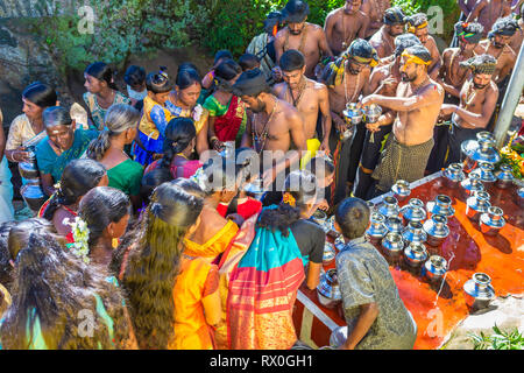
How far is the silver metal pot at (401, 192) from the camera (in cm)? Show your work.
Edges: (401, 179), (401, 201)
Actual size ≈ 17.5 cm
Size in pixels = 201 - 179 = 22 px
Focal length ≈ 420 px
Depth = focal length · actual size / size in pixels = 420 · 17.5 / 22 = 334.1 cm
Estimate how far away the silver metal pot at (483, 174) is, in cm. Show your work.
Edges: (477, 165), (495, 181)
Actual size ≈ 19.9 cm
Size in pixels = √((495 - 477)² + (181 - 165)²) = 24 px
Depth = focal length · actual size / size in pixels = 420 · 19.9 / 24 = 348.2 cm
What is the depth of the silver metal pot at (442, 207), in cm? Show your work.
Edges: (426, 209), (454, 209)
Actual size ≈ 21.0 cm
Size in pixels = 454 - 426 = 28 px
Depth = focal length · actual size / size in pixels = 420 · 21.0 / 28 = 315.0 cm
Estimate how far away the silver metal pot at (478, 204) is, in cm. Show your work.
Edges: (477, 191), (477, 220)
Actual size ≈ 22.0 cm
Size in pixels = 220 - 191 = 29 px
Depth = focal length · actual size / size in pixels = 420 · 22.0 / 29 = 318.6 cm
